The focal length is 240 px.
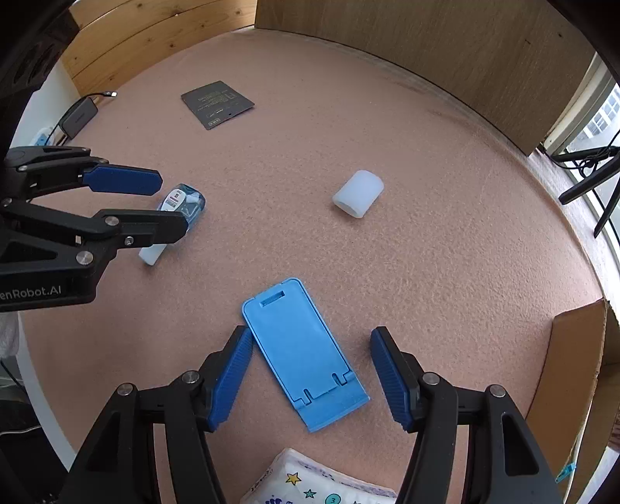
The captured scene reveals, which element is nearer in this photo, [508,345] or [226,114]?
[508,345]

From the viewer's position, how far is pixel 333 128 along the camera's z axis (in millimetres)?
180

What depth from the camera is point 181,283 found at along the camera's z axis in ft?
0.420

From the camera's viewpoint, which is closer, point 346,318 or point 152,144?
point 346,318

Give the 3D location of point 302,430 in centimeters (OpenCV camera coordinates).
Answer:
(-0.4, 9.3, 10.0)

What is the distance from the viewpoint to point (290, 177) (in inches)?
6.22

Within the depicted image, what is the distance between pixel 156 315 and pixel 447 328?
17.7 cm

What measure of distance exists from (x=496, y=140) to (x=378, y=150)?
172 millimetres

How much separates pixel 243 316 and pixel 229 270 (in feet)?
0.092

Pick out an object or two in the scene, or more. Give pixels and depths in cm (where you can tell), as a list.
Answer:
- white cylinder [358, 194]: 14.2 cm
- blue phone stand [303, 349]: 11.3 cm
- tissue pack [310, 485]
- dark card [217, 103]: 19.4 cm
- cardboard box [574, 372]

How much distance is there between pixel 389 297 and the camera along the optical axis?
0.129 meters

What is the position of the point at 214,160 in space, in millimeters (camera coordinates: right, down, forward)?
(-73, -71, 164)

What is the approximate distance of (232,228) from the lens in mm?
142

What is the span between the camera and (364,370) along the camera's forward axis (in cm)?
11.3

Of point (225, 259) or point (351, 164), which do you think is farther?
point (351, 164)

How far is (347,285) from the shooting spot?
131 mm

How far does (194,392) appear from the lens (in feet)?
0.210

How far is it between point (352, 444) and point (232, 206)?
160mm
